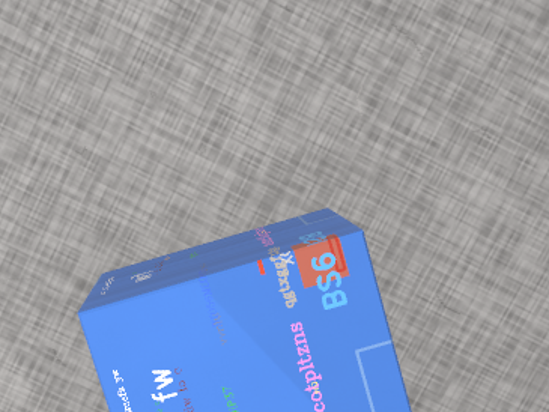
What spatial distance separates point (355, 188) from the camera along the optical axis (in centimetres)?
23.6

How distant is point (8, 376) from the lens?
0.748ft

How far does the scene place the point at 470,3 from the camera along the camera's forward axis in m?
0.23

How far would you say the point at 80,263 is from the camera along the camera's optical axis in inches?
8.88

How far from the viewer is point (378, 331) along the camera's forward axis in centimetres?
19.2

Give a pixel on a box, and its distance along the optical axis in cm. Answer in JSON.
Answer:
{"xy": [262, 393], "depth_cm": 19.0}

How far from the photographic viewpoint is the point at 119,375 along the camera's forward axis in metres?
0.18

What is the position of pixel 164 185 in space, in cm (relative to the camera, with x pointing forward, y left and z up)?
(22.6, 4.3, 0.8)

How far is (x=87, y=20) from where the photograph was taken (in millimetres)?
213

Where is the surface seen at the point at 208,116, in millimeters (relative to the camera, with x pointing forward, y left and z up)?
(225, 26, 35)

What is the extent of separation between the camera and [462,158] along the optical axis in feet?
0.79
